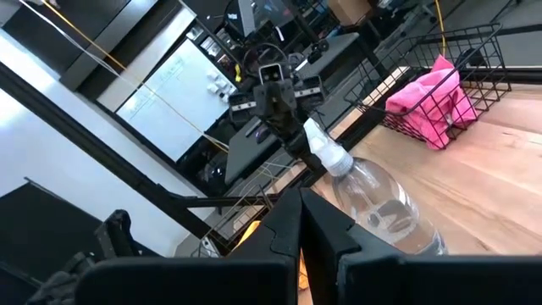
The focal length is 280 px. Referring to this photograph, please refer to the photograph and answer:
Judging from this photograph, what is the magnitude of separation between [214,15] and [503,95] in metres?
3.471

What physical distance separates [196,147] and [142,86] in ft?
3.153

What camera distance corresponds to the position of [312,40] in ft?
4.178

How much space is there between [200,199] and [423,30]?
3533mm

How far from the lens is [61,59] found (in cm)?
331.7

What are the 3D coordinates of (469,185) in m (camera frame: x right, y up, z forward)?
(0.303, -0.049, 0.425)

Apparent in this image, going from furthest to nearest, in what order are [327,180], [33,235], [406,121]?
[33,235]
[327,180]
[406,121]

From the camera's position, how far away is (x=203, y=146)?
352.7 cm

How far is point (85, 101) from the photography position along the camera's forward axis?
336.9 centimetres

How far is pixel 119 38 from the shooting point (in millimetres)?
3343

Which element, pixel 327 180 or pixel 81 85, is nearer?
pixel 327 180

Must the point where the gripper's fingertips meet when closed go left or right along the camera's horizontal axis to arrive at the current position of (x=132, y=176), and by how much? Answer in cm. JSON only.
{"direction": "left", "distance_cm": 37.1}

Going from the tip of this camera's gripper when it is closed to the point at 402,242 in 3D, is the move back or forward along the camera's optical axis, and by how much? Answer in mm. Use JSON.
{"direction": "forward", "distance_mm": 238}

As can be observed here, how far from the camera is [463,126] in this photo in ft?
1.689

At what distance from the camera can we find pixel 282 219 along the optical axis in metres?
0.077

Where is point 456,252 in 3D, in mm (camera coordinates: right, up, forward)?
(245, -134, 368)

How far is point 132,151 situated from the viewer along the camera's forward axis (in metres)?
3.430

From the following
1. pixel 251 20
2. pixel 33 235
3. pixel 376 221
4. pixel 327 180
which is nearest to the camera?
pixel 376 221

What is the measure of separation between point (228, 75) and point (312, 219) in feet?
11.380

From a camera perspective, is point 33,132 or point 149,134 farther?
point 149,134

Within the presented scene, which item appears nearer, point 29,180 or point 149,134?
point 29,180

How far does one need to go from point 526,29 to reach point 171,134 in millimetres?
3525

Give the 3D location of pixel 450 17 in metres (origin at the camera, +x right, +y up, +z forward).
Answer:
(1.959, 1.529, 3.052)

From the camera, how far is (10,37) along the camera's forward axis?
10.492ft

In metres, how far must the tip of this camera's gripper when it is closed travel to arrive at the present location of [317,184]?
0.653

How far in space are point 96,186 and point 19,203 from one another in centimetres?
68.0

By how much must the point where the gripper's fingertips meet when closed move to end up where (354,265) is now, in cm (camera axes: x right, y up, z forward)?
(0.5, -0.4, -5.5)
